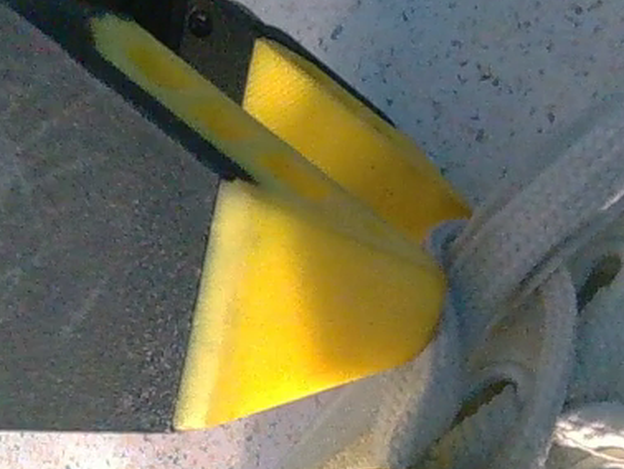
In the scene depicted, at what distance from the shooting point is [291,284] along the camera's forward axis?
8.1 centimetres

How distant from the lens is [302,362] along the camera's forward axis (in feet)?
0.28

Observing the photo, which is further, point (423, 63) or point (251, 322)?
point (423, 63)

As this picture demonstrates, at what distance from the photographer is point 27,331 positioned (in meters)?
0.09

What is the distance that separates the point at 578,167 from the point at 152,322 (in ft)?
0.25

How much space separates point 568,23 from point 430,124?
0.163 feet

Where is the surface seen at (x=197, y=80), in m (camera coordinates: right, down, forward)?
(-0.016, -0.022, 0.097)

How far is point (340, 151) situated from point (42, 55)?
75mm

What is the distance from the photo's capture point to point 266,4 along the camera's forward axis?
0.26 meters

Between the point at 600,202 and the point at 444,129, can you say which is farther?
the point at 444,129

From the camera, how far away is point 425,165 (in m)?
0.14

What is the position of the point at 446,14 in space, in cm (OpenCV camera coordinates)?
(4.3, -7.1, 20.7)

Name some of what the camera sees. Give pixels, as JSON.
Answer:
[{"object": "flat lace", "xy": [601, 167]}]

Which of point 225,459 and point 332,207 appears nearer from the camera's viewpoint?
point 332,207

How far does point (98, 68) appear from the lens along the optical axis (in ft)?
0.26

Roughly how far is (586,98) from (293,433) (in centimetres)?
13.1

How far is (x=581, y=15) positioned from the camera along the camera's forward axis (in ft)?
0.59

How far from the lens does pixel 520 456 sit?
0.10 meters
